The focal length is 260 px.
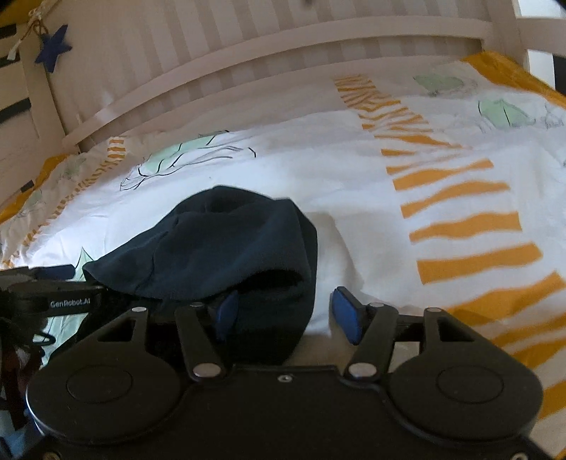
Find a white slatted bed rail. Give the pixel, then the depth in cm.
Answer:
(243, 53), 63.1 cm

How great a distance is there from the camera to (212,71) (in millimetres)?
672

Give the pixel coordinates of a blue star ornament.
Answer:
(53, 46)

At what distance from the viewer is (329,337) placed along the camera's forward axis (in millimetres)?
125

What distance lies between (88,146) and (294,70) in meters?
0.925

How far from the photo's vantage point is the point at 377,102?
0.431 meters

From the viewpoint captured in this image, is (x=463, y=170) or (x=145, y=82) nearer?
(x=463, y=170)

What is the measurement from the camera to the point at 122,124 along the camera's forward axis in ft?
2.666

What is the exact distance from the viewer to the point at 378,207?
0.200 metres

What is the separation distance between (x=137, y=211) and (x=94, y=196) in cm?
34.4

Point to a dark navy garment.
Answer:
[226, 248]

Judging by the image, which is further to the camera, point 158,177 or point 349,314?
point 158,177

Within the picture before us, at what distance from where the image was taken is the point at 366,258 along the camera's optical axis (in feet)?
0.548

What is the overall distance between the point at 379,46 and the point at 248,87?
0.407 m

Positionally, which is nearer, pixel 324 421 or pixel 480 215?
pixel 324 421

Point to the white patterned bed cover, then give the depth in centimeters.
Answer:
(354,170), 25.0 centimeters

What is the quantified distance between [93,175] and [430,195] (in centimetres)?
91.3

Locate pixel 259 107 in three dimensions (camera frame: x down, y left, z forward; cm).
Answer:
(-29.0, 6.8, 56.2)

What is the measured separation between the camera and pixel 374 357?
6.1 centimetres

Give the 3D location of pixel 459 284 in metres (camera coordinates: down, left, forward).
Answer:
(0.031, -0.100, 0.127)

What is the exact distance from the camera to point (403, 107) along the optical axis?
0.386 meters
